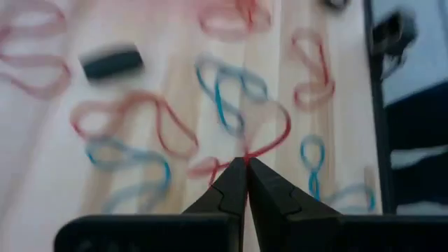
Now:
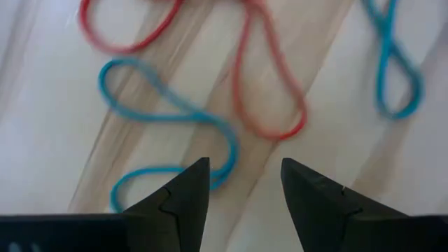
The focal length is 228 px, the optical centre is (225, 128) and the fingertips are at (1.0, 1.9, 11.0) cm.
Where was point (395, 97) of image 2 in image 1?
[233, 125]
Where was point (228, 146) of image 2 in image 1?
[164, 168]
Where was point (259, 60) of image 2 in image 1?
[169, 123]
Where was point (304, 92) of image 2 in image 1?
[194, 132]
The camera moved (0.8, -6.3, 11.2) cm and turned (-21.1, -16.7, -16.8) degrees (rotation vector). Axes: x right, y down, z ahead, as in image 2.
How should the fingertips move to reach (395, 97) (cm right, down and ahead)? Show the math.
Same point in image 1: (233, 125)
Lens distortion: small
With the camera's turn undone = (233, 125) rotated by (21.1, 16.7, 16.8) degrees = (320, 48)
Parallax in x = 320 - 395 = -75 px
Pixels from centre = 320 - 225 = 95 px
Depth = (focal length · move right - pixels from centre · move ahead) / parallax = (228 · 0.8 - 95 · 11.2) / (-75) = (182.4 - 1064) / (-75) = -881.6 / (-75) = 11.8 cm
Right of the camera = (x - centre x) · depth / focal length = (395 - 225) · 11.8 / 228 = 8.8 cm
Down from the camera = (y - centre y) · depth / focal length = (97 - 128) · 11.8 / 228 = -1.6 cm
From the fingertips = (right, down, depth) - fingertips = (8.8, -1.6, 11.8) - (1.0, 1.9, 11.0) = (7.8, -3.5, 0.8) cm
Between the fingers? no
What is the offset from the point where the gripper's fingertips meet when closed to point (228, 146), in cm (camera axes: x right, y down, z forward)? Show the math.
Same point in image 1: (164, 168)
Lens distortion: small
With the camera's turn undone = (164, 168) rotated by (21.1, 16.7, 16.8) degrees = (235, 74)
Parallax in y = 74 - 146 = -72 px
Pixels from centre = 74 - 128 = -54 px
Depth = (focal length · move down - pixels from centre · move ahead) / parallax = (228 · (-6.3) - (-54) · 11.2) / (-72) = (-1436.4 - (-604.8)) / (-72) = -831.6 / (-72) = 11.6 cm
Right of the camera = (x - centre x) · depth / focal length = (228 - 225) · 11.6 / 228 = 0.2 cm
Down from the camera = (y - centre y) · depth / focal length = (146 - 128) · 11.6 / 228 = 0.9 cm
From the fingertips = (right, down, depth) - fingertips = (0.2, 0.9, 11.6) - (1.0, 1.9, 11.0) = (-0.8, -1.0, 0.6) cm
Between the fingers? maybe
